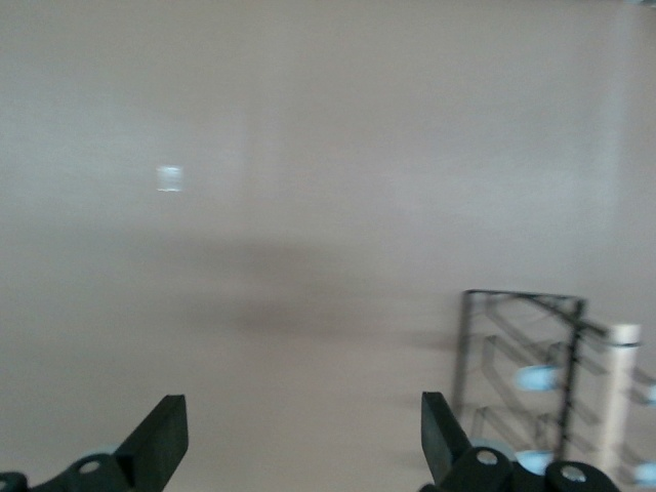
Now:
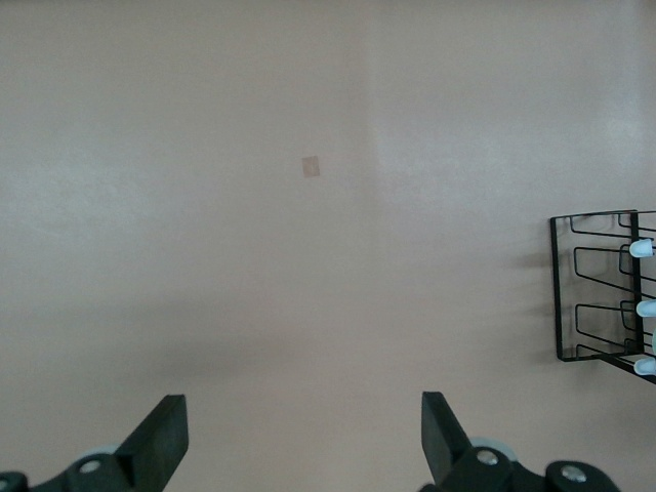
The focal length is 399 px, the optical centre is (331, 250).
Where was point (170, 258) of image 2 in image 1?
out of view
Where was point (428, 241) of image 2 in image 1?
[303, 292]
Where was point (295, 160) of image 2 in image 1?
[154, 167]
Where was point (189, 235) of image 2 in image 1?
[23, 236]
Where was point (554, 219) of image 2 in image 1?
[470, 293]
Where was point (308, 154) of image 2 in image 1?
[169, 161]
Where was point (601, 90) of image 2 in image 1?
[563, 133]
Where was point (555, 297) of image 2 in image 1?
[454, 391]
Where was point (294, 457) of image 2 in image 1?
out of view
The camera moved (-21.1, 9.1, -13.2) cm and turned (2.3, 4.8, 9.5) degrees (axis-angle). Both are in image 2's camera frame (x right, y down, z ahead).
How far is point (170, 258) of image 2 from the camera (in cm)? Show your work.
Match in image 1: out of view, so can't triangulate
Depth ≈ 59.5 cm
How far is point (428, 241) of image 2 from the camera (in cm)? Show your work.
Match in image 1: (303, 292)
Lens distortion: small
Corrected for the turn = (303, 292) rotated by (-2.3, -4.8, -9.5) degrees = (278, 316)
Disparity in x = 278 − 428 = -150 px
Pixels from centre = 278 − 331 = -53 px
Depth = (focal length × move right − pixels from centre × move ahead) / disparity = (399 × (-21.1) − (-53) × (-13.2)) / (-150) = (-8418.9 − 699.6) / (-150) = -9118.5 / (-150) = 60.8 cm
